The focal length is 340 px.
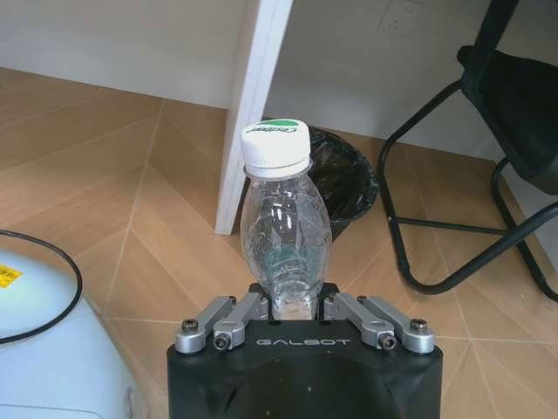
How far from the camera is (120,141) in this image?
2.934ft

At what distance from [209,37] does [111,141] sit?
0.377 m

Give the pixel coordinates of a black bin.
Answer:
[344,180]

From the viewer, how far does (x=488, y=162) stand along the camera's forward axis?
4.149 feet

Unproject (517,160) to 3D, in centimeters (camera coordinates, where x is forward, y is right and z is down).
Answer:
(59.1, 42.5, -9.2)

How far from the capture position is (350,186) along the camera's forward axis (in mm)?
702

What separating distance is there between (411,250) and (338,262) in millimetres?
234

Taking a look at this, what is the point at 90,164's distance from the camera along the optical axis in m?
0.831

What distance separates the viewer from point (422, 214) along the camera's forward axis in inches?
40.16

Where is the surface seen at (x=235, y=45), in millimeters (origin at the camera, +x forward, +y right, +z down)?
(921, -105, -453)

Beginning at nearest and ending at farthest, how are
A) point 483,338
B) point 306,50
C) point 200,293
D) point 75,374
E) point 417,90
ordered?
point 75,374, point 200,293, point 483,338, point 306,50, point 417,90

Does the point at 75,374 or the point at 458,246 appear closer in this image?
the point at 75,374

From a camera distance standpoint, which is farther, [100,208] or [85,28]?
[85,28]

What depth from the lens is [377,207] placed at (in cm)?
98.8

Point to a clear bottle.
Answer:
[284,228]

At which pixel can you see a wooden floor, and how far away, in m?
(96, 210), 0.764 m

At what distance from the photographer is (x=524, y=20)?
0.874 metres

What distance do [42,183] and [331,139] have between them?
0.655m

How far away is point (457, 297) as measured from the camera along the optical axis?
87.0cm

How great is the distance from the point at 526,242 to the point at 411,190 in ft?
1.301
